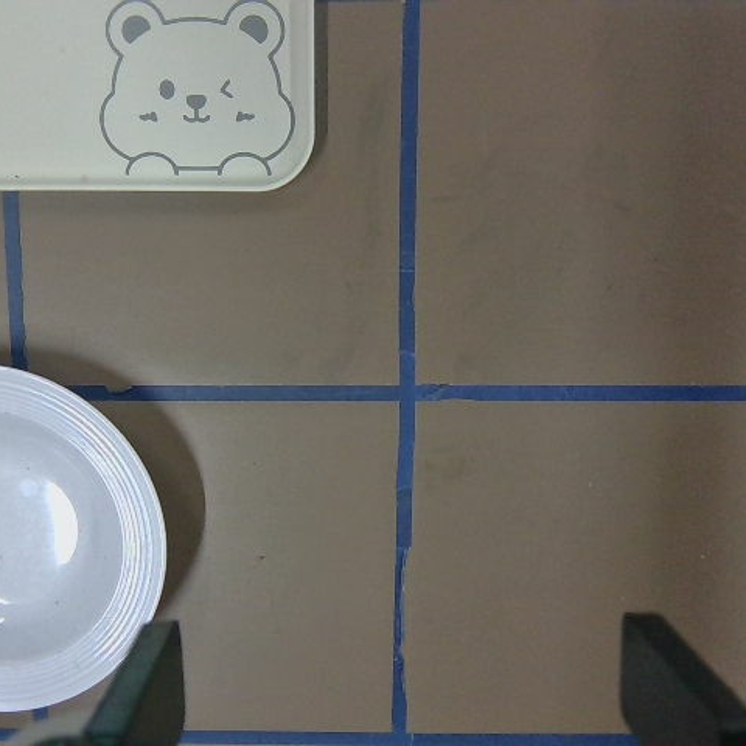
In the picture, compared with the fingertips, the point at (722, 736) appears lower.
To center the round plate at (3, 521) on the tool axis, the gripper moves 233 mm left and 66 mm down.
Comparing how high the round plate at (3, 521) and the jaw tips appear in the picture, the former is higher.
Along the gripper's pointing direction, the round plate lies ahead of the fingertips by 302 mm.
